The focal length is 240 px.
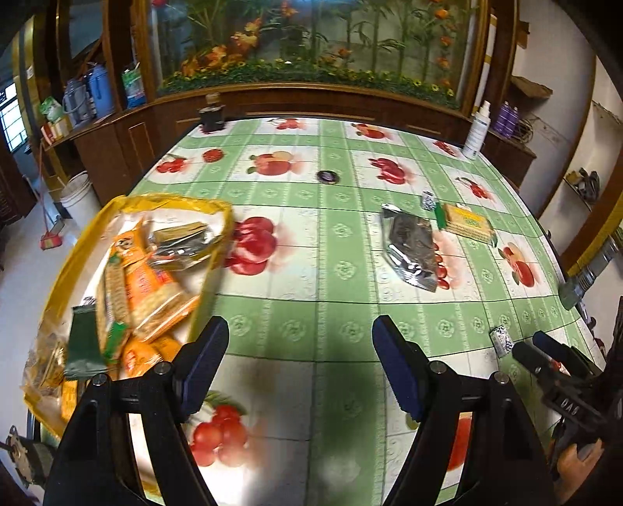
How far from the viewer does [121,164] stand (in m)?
1.049

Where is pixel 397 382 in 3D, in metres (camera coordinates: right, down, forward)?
(0.037, 0.048, 0.077)

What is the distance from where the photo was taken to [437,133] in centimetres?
107.5

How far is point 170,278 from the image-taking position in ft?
0.595

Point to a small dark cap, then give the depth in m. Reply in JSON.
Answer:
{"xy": [328, 177], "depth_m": 0.350}

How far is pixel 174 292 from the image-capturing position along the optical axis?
6.73 inches

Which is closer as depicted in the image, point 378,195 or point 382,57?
point 378,195

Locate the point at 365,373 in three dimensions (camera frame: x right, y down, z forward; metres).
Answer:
(0.054, 0.098, 0.176)

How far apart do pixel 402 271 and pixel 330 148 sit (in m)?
0.294

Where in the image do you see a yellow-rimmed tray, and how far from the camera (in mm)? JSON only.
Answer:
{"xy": [163, 201], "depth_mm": 257}

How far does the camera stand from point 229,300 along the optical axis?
217mm

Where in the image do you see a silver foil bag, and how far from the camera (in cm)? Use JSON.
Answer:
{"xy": [410, 246], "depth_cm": 23.6}

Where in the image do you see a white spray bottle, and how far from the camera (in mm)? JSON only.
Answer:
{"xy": [477, 132], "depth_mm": 421}

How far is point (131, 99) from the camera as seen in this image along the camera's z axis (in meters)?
0.885

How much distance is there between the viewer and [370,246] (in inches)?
10.45

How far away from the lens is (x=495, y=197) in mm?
371

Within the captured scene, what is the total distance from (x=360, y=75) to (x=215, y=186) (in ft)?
3.586

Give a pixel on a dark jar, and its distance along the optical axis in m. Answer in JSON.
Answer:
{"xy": [212, 113], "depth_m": 0.455}

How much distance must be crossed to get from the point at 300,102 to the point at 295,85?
9.6cm

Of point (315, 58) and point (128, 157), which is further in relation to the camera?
point (128, 157)

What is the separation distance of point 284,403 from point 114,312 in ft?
0.493

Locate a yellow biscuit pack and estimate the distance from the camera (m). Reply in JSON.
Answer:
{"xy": [467, 221], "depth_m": 0.279}

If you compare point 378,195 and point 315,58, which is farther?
point 315,58
